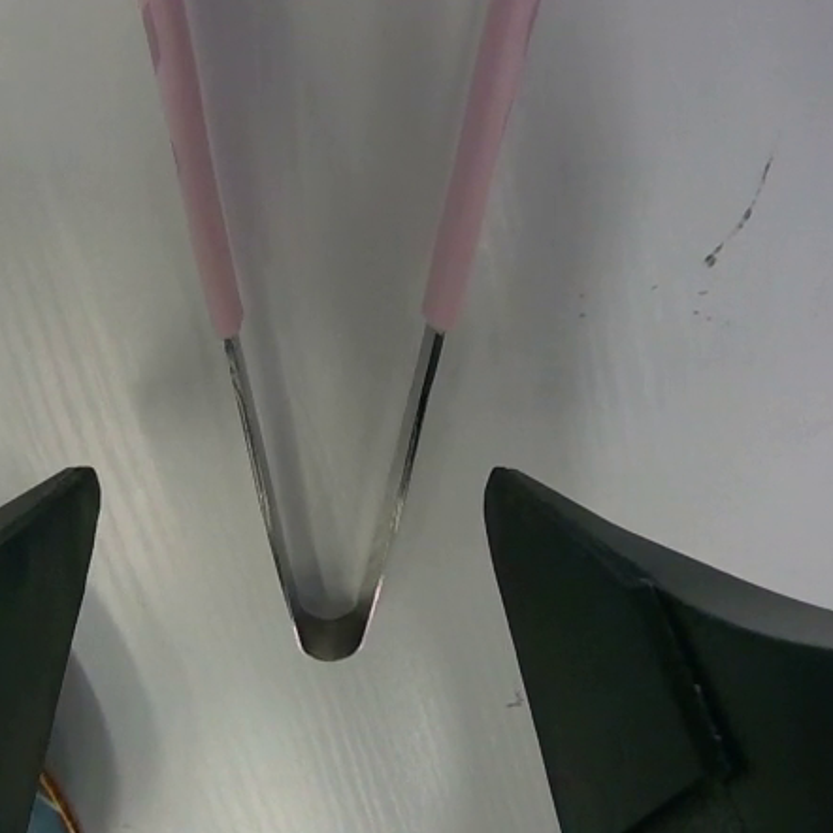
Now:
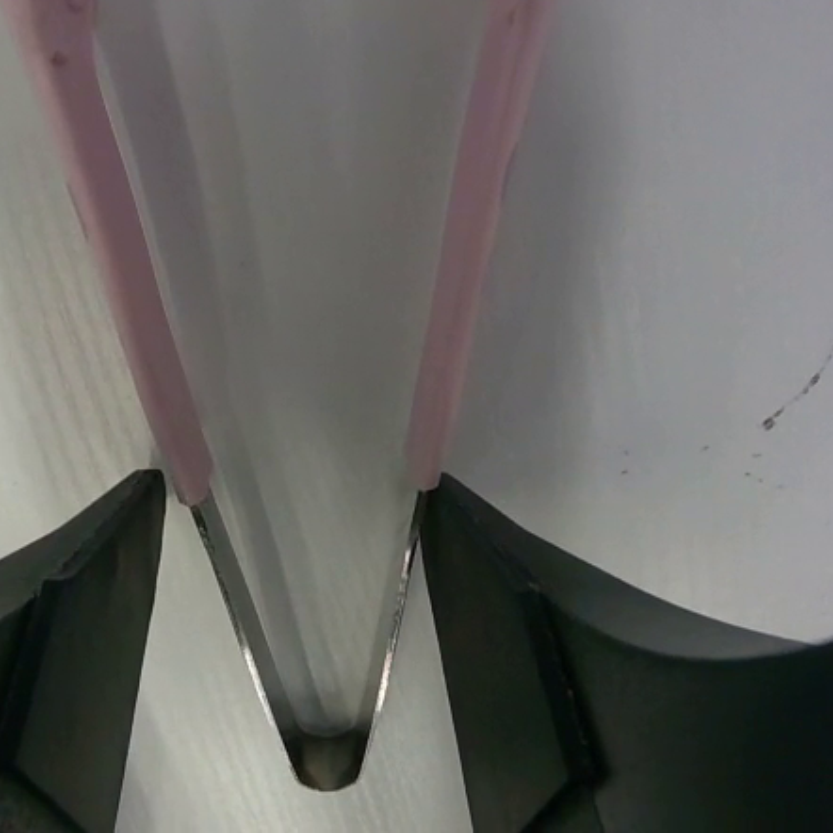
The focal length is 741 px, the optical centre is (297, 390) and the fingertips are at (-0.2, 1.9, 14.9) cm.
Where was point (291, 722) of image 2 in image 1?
[295, 600]
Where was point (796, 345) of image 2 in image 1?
[729, 179]
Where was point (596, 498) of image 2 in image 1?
[561, 342]
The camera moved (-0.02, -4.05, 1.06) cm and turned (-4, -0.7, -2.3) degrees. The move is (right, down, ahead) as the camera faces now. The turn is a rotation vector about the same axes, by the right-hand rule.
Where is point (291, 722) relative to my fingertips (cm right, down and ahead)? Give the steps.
In image 1: (295, 600)
Lens distortion: small
Corrected for the turn = (295, 600) rotated by (4, 0.7, 2.3) degrees = (297, 545)
Shift in y = 545 - 722 = -177 px
Pixels from centre = 545 - 390 = 155 px
Depth = (focal length * move down - pixels from centre * move ahead) / shift = (741 * (-4.05) - 155 * 1.06) / (-177) = (-3001.05 - 164.3) / (-177) = -3165.35 / (-177) = 17.9 cm
Right of the camera = (x - centre x) * depth / focal length = (291 - 297) * 17.9 / 741 = -0.1 cm
Down from the camera = (y - centre y) * depth / focal length = (722 - 390) * 17.9 / 741 = 8.0 cm
From the fingertips = (right, down, depth) - fingertips = (-0.1, 8.0, 17.9) - (-0.2, 1.9, 14.9) = (0.1, 6.1, 3.0) cm
Between the fingers? no
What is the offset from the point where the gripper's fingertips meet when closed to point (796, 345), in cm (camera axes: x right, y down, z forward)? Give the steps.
In image 1: (729, 179)
Lens distortion: small
Corrected for the turn = (729, 179) rotated by (4, 0.7, 2.3) degrees = (760, 138)
Shift in y = 138 - 345 = -207 px
Pixels from centre = 138 - 390 = -252 px
Depth = (focal length * move down - pixels from centre * move ahead) / shift = (741 * (-4.05) - (-252) * 1.06) / (-207) = (-3001.05 - (-267.12)) / (-207) = -2733.93 / (-207) = 13.2 cm
Right of the camera = (x - centre x) * depth / focal length = (796 - 297) * 13.2 / 741 = 8.9 cm
Down from the camera = (y - centre y) * depth / focal length = (345 - 390) * 13.2 / 741 = -0.8 cm
From the fingertips = (right, down, depth) - fingertips = (8.9, -0.8, 13.2) - (-0.2, 1.9, 14.9) = (9.1, -2.7, -1.7) cm
Between the fingers? no
